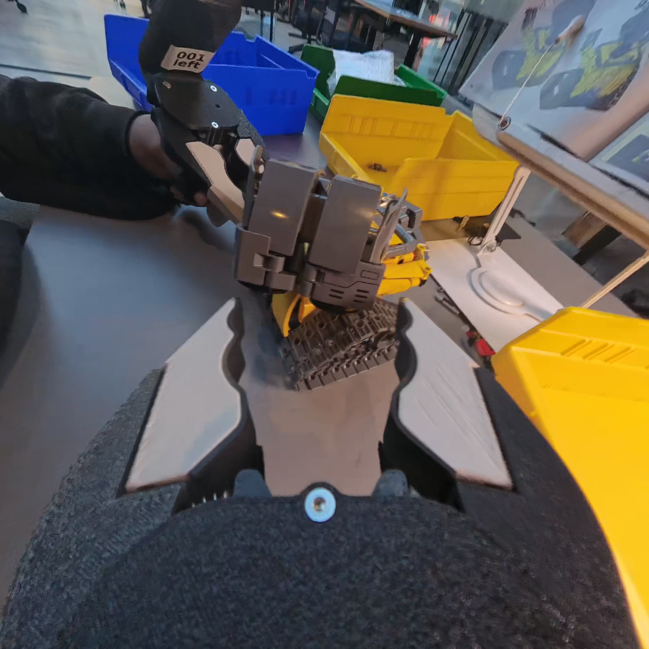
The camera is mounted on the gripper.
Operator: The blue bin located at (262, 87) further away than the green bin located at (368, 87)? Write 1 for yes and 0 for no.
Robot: 0
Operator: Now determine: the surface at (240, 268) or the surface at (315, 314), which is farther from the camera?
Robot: surface at (315, 314)
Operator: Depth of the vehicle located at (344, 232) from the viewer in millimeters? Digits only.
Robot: 132
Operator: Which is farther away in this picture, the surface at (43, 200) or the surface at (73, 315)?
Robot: surface at (43, 200)
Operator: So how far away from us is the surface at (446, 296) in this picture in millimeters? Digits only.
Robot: 356
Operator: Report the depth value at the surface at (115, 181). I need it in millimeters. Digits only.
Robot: 308
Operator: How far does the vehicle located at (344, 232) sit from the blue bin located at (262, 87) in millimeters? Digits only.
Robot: 495
